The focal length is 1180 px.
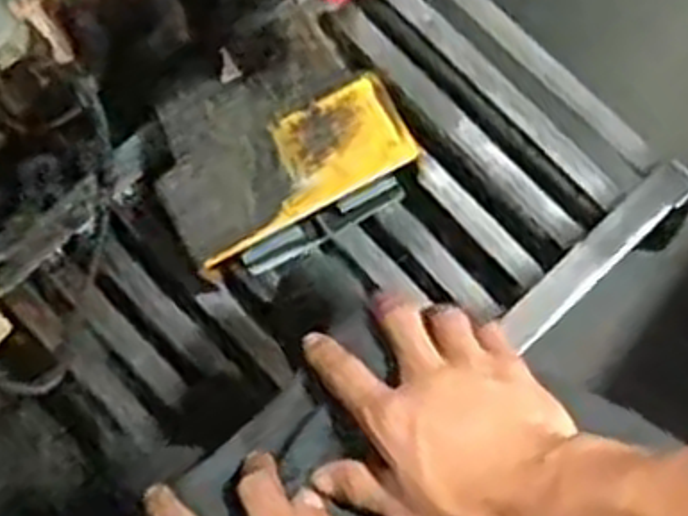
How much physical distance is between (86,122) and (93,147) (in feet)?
0.088

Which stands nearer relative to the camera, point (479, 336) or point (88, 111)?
point (479, 336)

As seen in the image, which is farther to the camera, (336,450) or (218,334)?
(218,334)

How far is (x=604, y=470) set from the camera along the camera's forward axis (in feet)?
1.750

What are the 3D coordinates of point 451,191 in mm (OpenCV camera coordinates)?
(110, -68, 1205)

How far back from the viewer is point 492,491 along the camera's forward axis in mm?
568

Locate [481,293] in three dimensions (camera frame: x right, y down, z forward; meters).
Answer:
(0.140, 0.037, 1.194)

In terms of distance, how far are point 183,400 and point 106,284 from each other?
14.8 centimetres

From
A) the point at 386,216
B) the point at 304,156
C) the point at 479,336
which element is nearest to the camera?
the point at 479,336

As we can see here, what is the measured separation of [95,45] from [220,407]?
0.386 m

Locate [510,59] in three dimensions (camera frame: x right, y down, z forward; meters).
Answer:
(0.174, -0.209, 1.223)

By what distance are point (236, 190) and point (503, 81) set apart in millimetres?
315

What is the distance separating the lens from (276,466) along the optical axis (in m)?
0.662

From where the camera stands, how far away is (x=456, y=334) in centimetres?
64.2

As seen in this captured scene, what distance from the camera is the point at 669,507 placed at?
498 millimetres

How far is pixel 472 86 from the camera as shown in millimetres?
1218

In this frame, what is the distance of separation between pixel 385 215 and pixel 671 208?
0.294 meters

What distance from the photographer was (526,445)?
0.570m

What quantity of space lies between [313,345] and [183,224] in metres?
0.466

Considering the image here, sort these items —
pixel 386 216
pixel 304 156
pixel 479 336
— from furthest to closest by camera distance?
1. pixel 386 216
2. pixel 304 156
3. pixel 479 336

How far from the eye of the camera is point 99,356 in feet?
4.132

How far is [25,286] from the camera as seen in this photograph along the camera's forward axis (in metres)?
1.283

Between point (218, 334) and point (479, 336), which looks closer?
point (479, 336)
